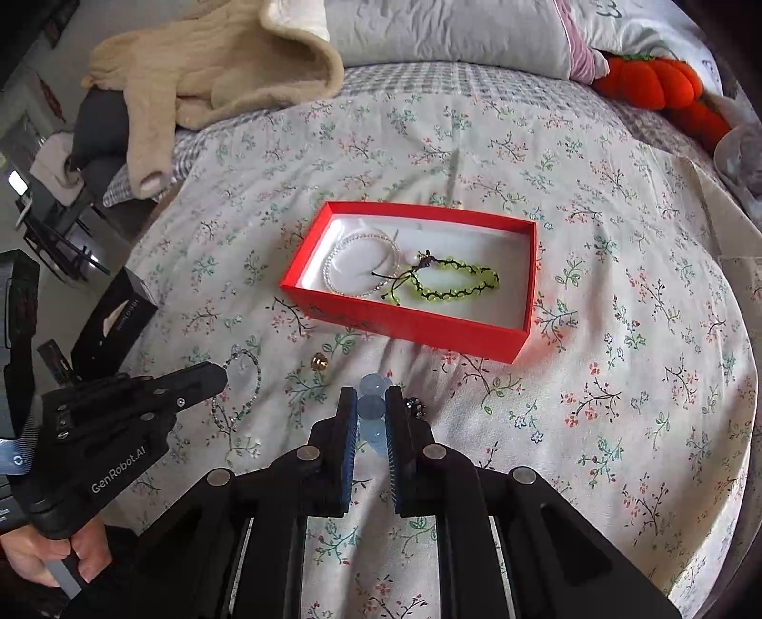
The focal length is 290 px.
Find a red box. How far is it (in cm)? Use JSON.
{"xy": [466, 336], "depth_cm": 18.3}
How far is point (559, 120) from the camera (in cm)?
28.9
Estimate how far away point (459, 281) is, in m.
0.202
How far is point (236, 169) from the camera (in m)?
0.462
